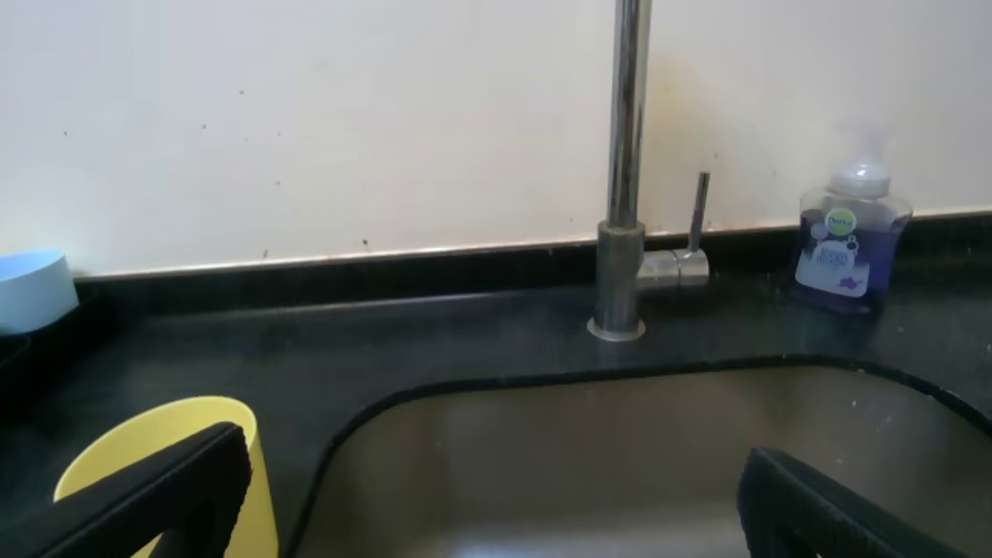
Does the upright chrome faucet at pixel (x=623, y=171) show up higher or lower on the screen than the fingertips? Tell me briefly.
The upright chrome faucet at pixel (x=623, y=171) is higher in the photo.
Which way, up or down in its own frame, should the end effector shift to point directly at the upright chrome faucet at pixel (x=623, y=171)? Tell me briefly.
Shift down.
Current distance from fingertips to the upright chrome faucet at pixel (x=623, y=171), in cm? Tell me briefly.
Around 32.4 centimeters to the upright chrome faucet at pixel (x=623, y=171).
